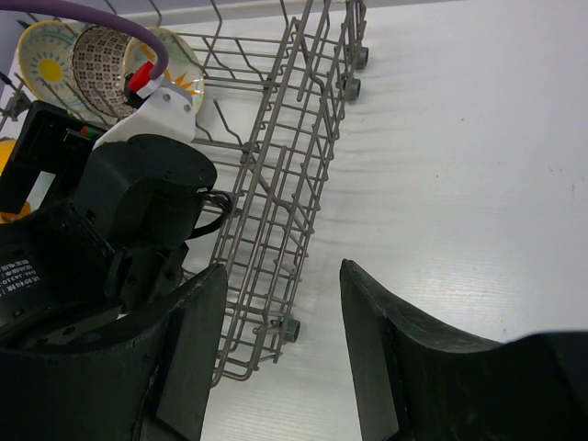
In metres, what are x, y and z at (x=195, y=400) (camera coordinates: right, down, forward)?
(-0.028, 0.049, 0.100)

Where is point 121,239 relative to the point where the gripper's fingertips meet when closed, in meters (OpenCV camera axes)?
(-0.098, -0.010, 0.064)

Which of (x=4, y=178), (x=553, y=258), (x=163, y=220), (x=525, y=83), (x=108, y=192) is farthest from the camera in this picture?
(x=525, y=83)

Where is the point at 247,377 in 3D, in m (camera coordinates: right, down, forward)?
(-0.038, 0.122, 0.287)

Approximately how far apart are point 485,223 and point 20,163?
0.460 m

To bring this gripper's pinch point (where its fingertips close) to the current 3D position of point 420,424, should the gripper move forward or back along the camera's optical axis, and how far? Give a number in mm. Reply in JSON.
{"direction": "back", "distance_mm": 86}

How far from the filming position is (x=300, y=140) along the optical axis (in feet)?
1.593

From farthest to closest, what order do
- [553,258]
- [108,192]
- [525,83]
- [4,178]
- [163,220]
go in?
[525,83], [553,258], [4,178], [163,220], [108,192]

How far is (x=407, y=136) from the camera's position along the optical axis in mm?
478

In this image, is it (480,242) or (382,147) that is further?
(382,147)

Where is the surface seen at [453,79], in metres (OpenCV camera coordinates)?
(0.212, -0.194, 0.486)

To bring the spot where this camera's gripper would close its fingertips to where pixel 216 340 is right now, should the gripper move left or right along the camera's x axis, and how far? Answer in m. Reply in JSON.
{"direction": "left", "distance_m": 0.023}

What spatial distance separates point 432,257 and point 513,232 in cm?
9.7

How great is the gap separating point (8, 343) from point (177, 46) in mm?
423

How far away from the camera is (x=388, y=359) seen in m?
0.075

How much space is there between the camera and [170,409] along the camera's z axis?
3.21 inches

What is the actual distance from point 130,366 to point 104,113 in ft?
1.677

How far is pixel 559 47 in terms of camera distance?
1.533ft

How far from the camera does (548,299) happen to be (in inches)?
15.60

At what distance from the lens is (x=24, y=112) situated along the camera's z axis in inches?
23.57

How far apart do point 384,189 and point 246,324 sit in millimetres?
240

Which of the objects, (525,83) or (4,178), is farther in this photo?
(525,83)

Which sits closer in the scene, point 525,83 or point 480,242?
point 480,242

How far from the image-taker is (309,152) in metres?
0.338

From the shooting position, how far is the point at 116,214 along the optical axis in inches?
7.88

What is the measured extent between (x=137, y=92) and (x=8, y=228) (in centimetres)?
12.4

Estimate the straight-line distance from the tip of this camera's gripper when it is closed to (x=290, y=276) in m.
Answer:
0.286
